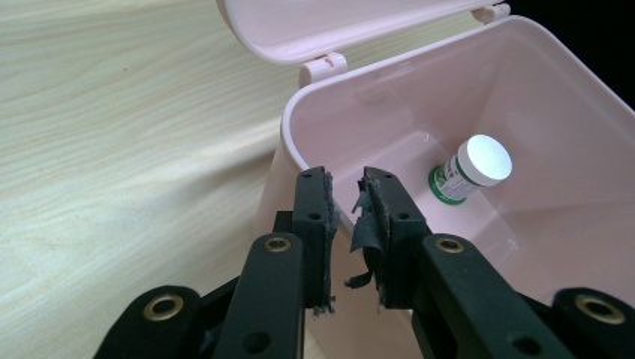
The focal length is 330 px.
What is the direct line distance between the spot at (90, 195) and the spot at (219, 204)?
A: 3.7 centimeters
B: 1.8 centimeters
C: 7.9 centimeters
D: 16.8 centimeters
C
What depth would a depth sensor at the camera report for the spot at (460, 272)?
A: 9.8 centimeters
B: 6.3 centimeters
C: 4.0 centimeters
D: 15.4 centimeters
B
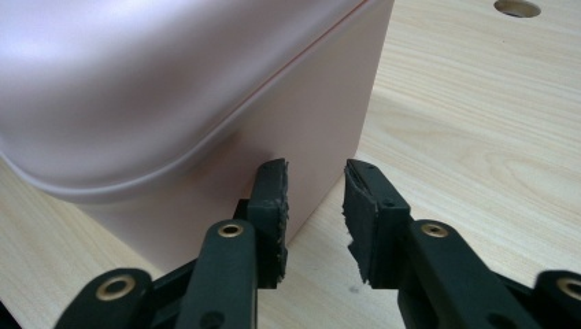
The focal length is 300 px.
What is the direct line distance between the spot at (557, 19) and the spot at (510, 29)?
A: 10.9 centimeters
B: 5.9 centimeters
B
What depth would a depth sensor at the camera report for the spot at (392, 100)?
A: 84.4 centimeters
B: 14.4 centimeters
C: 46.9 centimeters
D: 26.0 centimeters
D
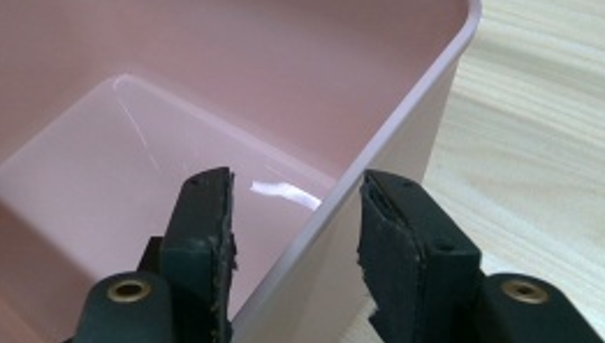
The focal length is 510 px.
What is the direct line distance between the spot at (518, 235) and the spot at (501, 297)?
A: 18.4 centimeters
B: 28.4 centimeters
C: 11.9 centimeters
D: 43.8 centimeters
A
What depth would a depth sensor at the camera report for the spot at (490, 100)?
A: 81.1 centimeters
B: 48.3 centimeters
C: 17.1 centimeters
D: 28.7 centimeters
D
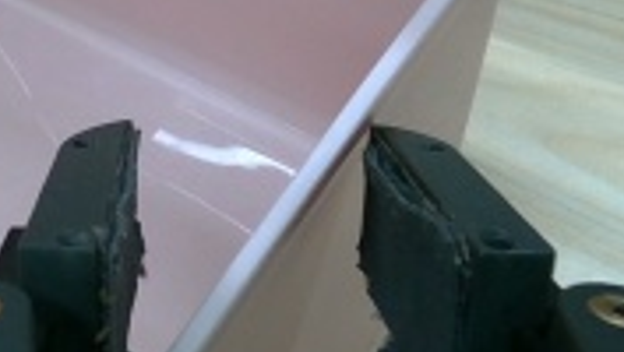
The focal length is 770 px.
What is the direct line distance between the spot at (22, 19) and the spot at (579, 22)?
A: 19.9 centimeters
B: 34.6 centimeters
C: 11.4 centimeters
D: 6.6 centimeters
A
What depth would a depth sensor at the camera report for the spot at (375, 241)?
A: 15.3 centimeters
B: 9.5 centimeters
B
